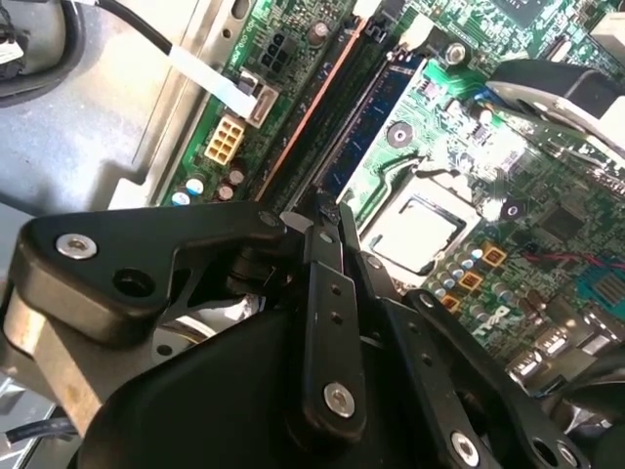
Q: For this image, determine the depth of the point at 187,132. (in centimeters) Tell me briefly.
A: 18 cm, roughly.
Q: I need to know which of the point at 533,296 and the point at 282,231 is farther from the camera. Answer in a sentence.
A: I think the point at 533,296.
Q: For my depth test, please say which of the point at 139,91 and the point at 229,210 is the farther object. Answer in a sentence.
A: The point at 139,91 is deeper.
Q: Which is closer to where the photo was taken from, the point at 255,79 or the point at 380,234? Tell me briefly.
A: Closer: the point at 255,79
